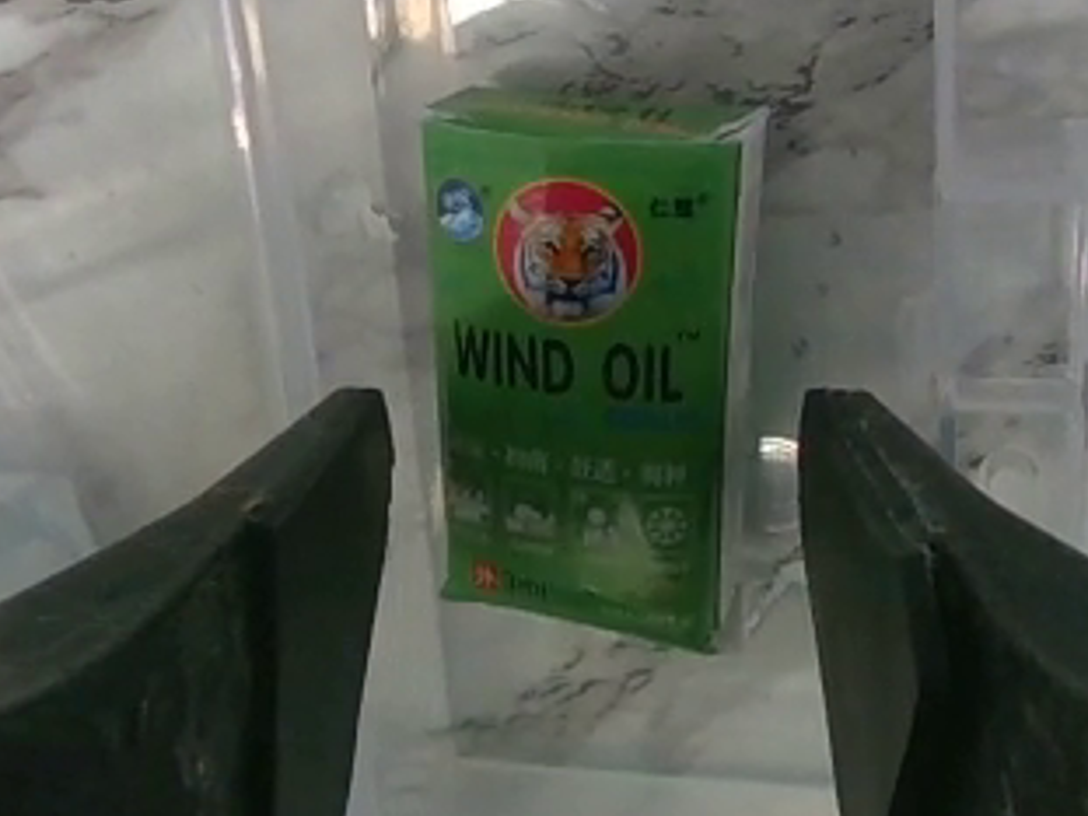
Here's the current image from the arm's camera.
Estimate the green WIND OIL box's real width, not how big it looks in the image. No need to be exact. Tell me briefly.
A grasp on the green WIND OIL box requires a jaw opening of about 3cm.
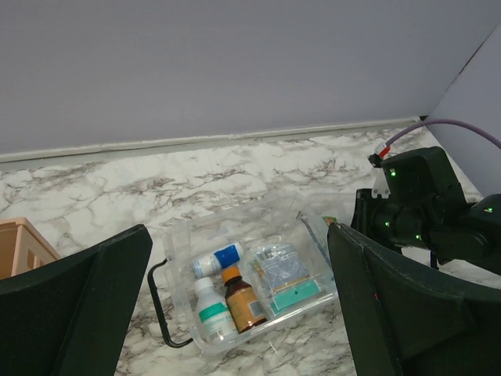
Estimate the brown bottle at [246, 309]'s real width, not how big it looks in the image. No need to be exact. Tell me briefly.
A grasp on the brown bottle at [246, 309] requires a jaw opening of about 4cm.
